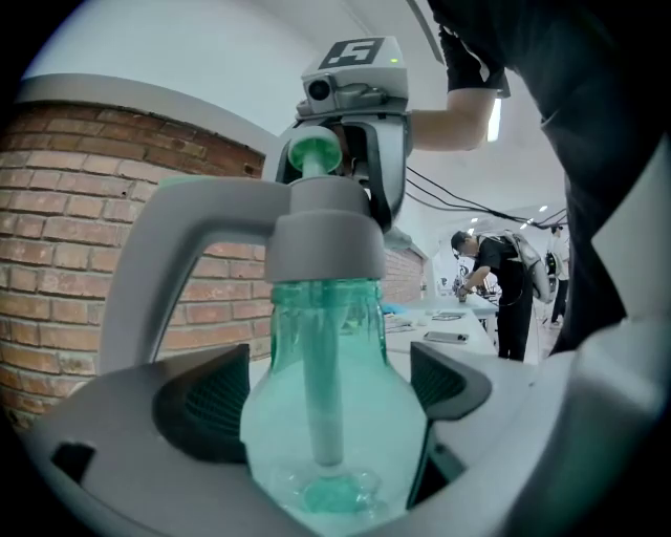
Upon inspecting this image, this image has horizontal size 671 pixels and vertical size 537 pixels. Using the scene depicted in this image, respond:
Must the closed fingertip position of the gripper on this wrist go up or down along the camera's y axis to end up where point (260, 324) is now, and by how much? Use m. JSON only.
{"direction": "down", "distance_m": 0.118}

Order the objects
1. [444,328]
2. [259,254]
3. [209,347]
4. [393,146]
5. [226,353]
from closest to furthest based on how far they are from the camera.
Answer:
[226,353] → [393,146] → [209,347] → [259,254] → [444,328]

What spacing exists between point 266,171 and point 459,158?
337.6 cm

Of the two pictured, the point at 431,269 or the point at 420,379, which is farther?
the point at 431,269

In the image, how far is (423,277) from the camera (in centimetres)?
212.3

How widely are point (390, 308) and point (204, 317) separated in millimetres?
996

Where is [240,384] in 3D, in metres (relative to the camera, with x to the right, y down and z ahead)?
(-0.046, 0.058, 0.062)

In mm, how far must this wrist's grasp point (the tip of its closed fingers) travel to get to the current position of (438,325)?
740

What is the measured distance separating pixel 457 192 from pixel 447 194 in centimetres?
24.4

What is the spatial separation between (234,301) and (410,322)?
721mm

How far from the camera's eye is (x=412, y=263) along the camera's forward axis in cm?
212.2

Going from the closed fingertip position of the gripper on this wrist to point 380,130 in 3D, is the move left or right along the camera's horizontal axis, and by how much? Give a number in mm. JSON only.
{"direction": "right", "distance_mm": 25}

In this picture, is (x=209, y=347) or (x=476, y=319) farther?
(x=476, y=319)

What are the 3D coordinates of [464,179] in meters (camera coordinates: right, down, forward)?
(2.374, -1.606, 2.144)

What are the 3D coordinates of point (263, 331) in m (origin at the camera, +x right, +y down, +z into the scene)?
(-0.215, 0.196, 0.448)

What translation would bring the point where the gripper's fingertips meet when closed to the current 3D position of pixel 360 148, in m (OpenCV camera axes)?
(0.015, -0.156, 0.005)

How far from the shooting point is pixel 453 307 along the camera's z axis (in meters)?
1.01

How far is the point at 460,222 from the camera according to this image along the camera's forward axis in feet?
9.09

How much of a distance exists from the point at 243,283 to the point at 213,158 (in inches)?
15.97

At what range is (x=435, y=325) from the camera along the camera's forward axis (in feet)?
2.11

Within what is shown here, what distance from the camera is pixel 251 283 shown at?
0.44 metres

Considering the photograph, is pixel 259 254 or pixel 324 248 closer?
pixel 324 248

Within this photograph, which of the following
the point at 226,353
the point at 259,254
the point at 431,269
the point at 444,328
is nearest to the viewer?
the point at 226,353

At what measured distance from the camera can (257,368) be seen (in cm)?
36.8

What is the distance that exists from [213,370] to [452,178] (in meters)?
3.48

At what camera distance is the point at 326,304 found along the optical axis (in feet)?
0.20

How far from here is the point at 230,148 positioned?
0.40 metres
